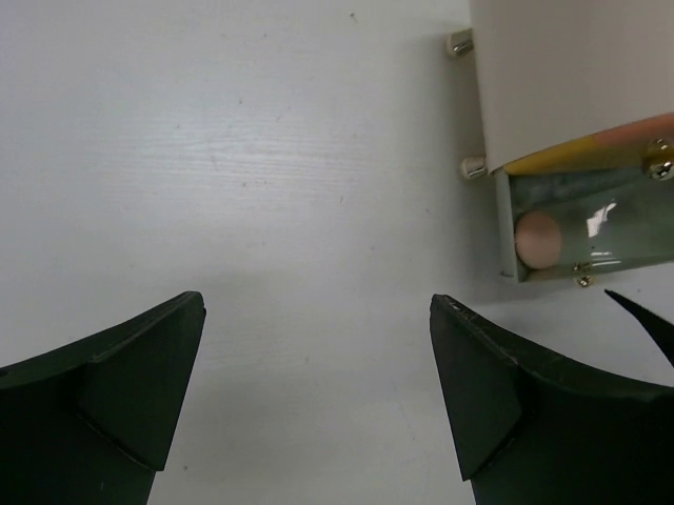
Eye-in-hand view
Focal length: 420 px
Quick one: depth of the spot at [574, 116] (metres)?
0.266 m
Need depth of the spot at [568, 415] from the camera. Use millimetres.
62 mm
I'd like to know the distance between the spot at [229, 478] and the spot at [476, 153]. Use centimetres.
39.3 cm
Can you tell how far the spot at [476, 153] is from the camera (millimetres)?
426 mm
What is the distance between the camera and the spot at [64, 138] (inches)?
13.0 in
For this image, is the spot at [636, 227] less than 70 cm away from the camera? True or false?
true
